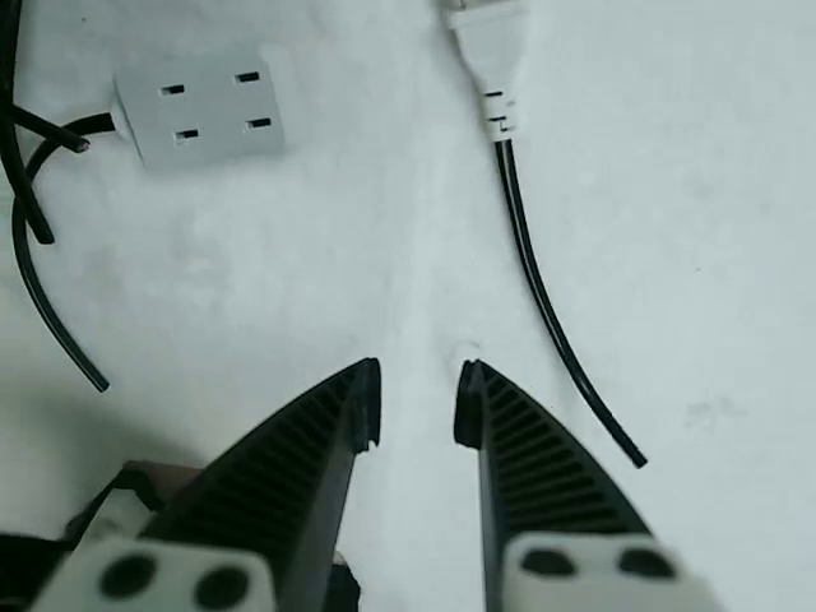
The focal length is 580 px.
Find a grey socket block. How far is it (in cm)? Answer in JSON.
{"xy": [204, 109], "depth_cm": 15.9}
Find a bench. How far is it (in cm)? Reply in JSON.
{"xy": [714, 191], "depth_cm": 18.3}
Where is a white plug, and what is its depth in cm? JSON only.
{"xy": [491, 58], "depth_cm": 16.8}
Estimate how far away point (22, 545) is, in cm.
27.2
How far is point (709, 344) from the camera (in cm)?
20.8
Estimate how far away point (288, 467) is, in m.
0.098
